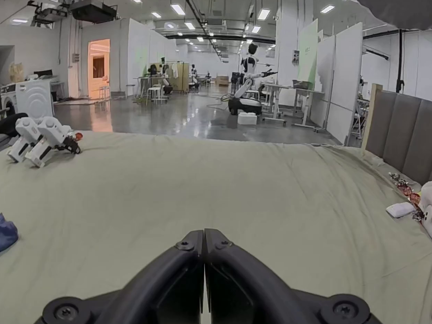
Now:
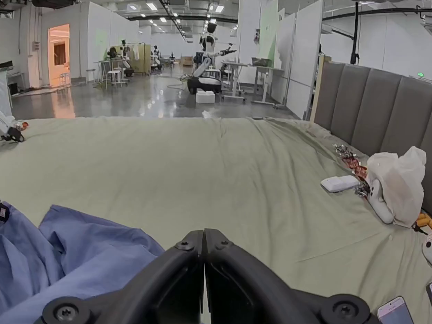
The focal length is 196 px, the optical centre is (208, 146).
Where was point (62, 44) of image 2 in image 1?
[101, 58]
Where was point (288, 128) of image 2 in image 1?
[348, 156]
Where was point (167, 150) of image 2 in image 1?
[245, 175]
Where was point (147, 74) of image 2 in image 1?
[185, 92]
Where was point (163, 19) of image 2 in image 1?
[200, 39]
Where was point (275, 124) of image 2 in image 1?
[334, 152]
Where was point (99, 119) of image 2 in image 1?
[161, 137]
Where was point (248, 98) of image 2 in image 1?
[289, 121]
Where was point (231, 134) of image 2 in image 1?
[298, 161]
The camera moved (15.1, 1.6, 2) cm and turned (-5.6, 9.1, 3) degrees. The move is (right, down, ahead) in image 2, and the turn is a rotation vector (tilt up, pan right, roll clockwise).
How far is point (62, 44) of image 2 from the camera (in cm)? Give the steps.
In image 1: (101, 58)
Lens distortion: too large to triangulate
Estimated depth ≈ 509.5 cm
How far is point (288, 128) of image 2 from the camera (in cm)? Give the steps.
In image 1: (348, 156)
Lens distortion: too large to triangulate
Estimated depth ≈ 85.4 cm
